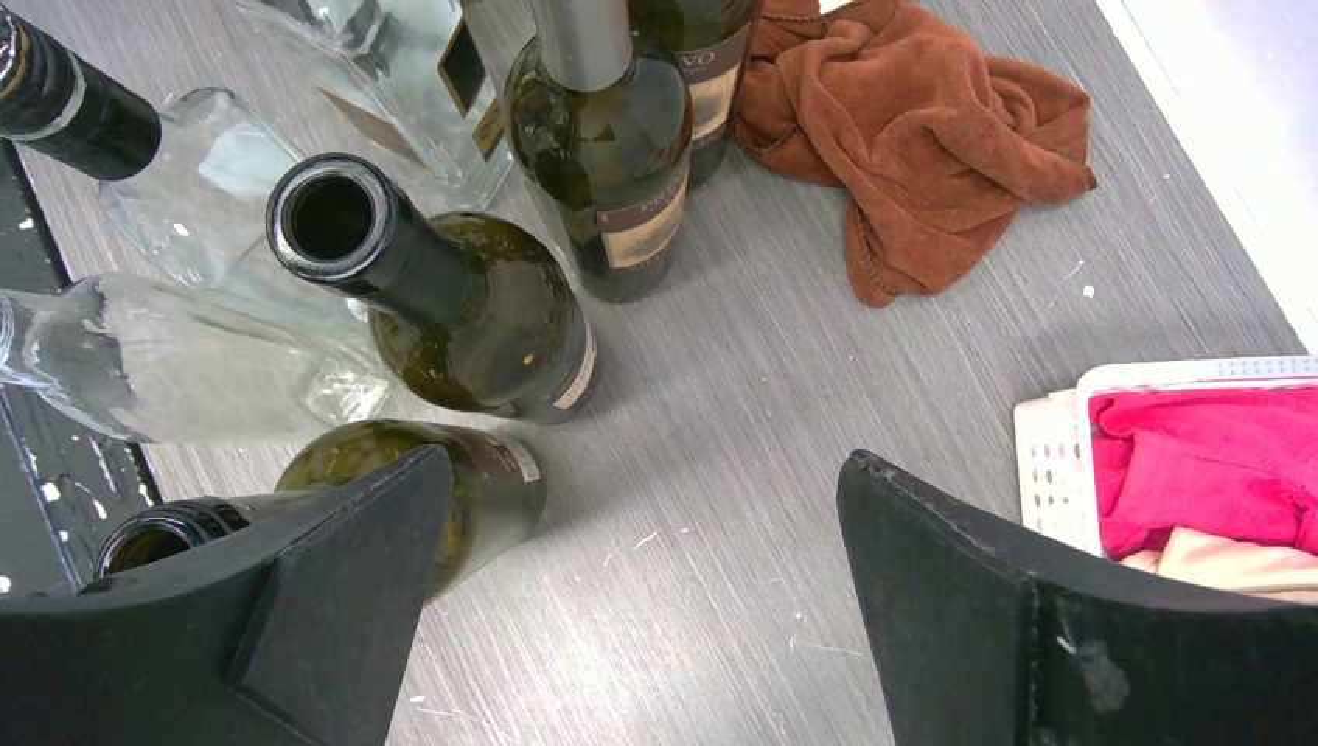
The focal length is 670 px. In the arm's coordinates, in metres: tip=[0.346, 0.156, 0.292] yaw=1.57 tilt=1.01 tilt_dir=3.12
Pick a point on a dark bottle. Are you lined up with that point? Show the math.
Dark bottle: at (482, 334)
Spot straight below the gripper: (628, 468)
Gap right in the image ≈ -0.051 m
Gap up in the image ≈ 0.043 m
Image right, in the arm's axes = (cos(yaw), sin(yaw)) = (cos(1.57), sin(1.57)) = (0.001, 1.000)
Image up, in the arm's axes = (-sin(yaw), cos(yaw)) = (-1.000, 0.001)
Move = gap right · image right + gap up · image up = -0.051 · (0.001, 1.000) + 0.043 · (-1.000, 0.001) = (-0.043, -0.051) m
New position = tip + move = (0.346, 0.156) + (-0.043, -0.051) = (0.303, 0.105) m
Length of the move = √((-0.043)² + (-0.051)²) = 0.067 m
Lined up (within 0.02 m)? 0.067 ≥ 0.02, so no
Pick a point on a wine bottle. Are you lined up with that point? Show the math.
Wine bottle: at (496, 505)
Spot straight below the gripper: (628, 468)
Gap right in the image ≈ -0.056 m
Gap up in the image ≈ -0.016 m
Image right, in the arm's axes = (cos(yaw), sin(yaw)) = (cos(1.57), sin(1.57)) = (0.001, 1.000)
Image up, in the arm's axes = (-sin(yaw), cos(yaw)) = (-1.000, 0.001)
Move = gap right · image right + gap up · image up = -0.056 · (0.001, 1.000) + (-0.016) · (-1.000, 0.001) = (0.016, -0.056) m
New position = tip + move = (0.346, 0.156) + (0.016, -0.056) = (0.362, 0.100) m
Length of the move = √(0.016² + (-0.056)²) = 0.058 m
Lined up (within 0.02 m)? 0.058 ≥ 0.02, so no
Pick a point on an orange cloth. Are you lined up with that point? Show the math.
Orange cloth: at (880, 109)
Spot straight below the gripper: (628, 468)
Gap right in the image ≈ 0.149 m
Gap up in the image ≈ 0.210 m
Image right, in the arm's axes = (cos(yaw), sin(yaw)) = (cos(1.57), sin(1.57)) = (0.001, 1.000)
Image up, in the arm's axes = (-sin(yaw), cos(yaw)) = (-1.000, 0.001)
Move = gap right · image right + gap up · image up = 0.149 · (0.001, 1.000) + 0.210 · (-1.000, 0.001) = (-0.210, 0.149) m
New position = tip + move = (0.346, 0.156) + (-0.210, 0.149) = (0.136, 0.305) m
Length of the move = √((-0.210)² + 0.149²) = 0.257 m
Lined up (within 0.02 m)? 0.257 ≥ 0.02, so no
